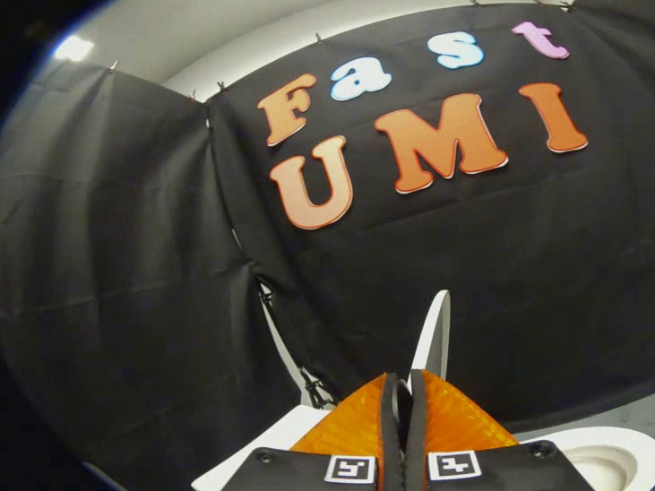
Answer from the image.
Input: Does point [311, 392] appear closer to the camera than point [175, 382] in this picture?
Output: No.
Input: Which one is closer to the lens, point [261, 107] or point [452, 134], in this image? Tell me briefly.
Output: Point [452, 134] is closer to the camera.
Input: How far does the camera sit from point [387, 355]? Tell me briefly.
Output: Depth: 41.7 inches.
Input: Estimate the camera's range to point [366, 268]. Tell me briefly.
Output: Point [366, 268] sits about 40.5 inches away.
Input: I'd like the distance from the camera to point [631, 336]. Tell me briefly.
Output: The depth is 22.2 inches.
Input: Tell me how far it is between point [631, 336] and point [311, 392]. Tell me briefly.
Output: approx 55.2 inches
